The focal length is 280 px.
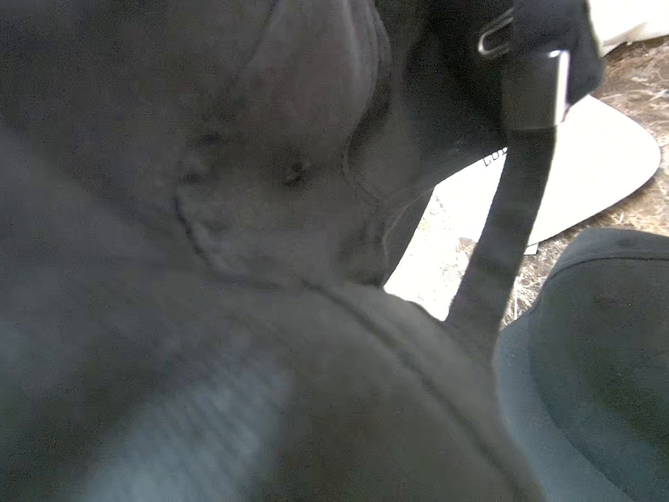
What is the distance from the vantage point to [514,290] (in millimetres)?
304

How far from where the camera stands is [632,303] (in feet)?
0.568

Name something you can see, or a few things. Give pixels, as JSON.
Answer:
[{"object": "held black cap", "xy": [215, 260]}]

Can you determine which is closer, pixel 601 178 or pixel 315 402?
pixel 315 402

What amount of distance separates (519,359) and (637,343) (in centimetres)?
9.8

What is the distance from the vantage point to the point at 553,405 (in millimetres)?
218

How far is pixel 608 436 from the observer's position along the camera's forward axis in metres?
0.184

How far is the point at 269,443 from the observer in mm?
52

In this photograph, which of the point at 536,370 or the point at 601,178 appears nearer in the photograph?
the point at 536,370

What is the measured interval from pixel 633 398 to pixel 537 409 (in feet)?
0.238

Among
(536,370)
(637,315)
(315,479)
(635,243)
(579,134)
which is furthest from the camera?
(579,134)

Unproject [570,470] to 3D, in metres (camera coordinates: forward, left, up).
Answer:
(0.204, -0.158, -0.138)

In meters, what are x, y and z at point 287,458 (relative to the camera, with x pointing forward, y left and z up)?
(0.051, 0.009, -0.036)

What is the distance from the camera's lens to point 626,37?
1.132ft

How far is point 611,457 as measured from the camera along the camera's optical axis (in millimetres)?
186

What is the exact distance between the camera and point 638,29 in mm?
331

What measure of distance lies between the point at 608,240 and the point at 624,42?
0.299 meters

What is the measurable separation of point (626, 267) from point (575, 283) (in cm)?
2.5
